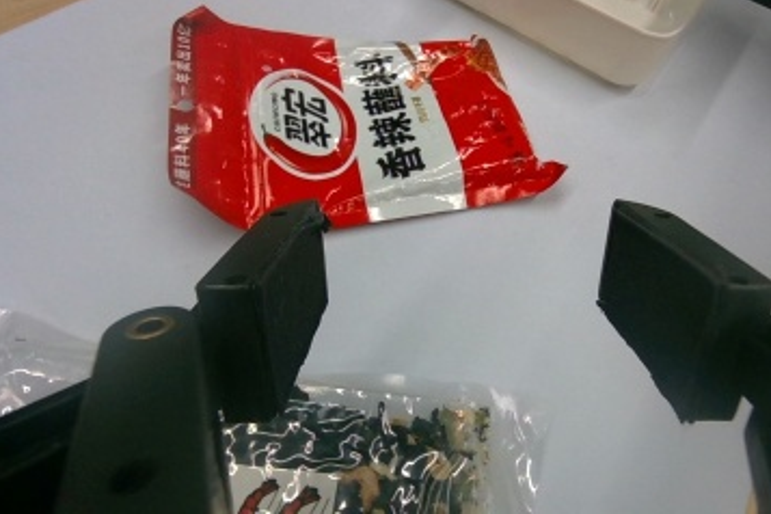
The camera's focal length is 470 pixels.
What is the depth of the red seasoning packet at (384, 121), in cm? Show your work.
Actual size ≈ 20.1 cm
Opposite edges: (171, 115), (523, 126)
Size in pixels = √((523 − 171)² + (126 − 115)²) = 352 px
Depth = focal length × actual size ÷ size in pixels = 470 × 20.1 ÷ 352 = 26.8 cm
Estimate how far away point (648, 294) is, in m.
0.091
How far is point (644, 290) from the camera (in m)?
0.091
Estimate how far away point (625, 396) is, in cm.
23.5
